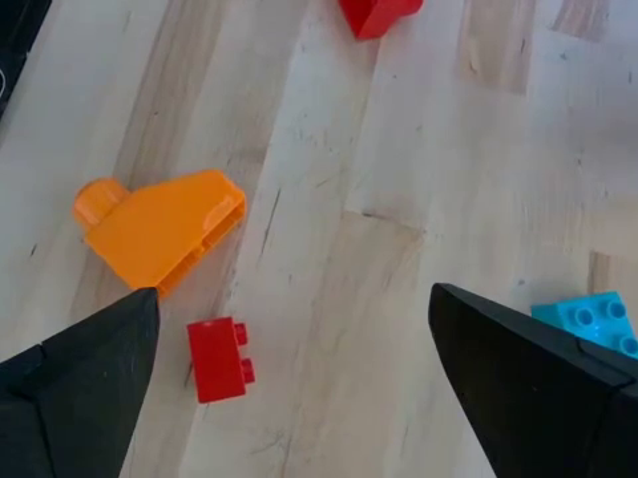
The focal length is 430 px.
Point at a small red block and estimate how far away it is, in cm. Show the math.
Pixel: (219, 359)
Endpoints: (214, 319), (228, 399)
Span in the image = sqrt((228 - 214)**2 + (399 - 319)**2) = 81 px
Real span ~ 3.2 cm
Depth = focal length * real span / span in the image = 430 * 3.2 / 81 = 17.0 cm
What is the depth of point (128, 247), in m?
0.184
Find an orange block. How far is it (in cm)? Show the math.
Pixel: (160, 226)
Endpoints: (105, 261), (190, 176)
Span in the image = sqrt((190 - 105)**2 + (261 - 176)**2) = 120 px
Real span ~ 5.2 cm
Depth = focal length * real span / span in the image = 430 * 5.2 / 120 = 18.6 cm
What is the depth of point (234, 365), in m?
0.176
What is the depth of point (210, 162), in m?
0.228
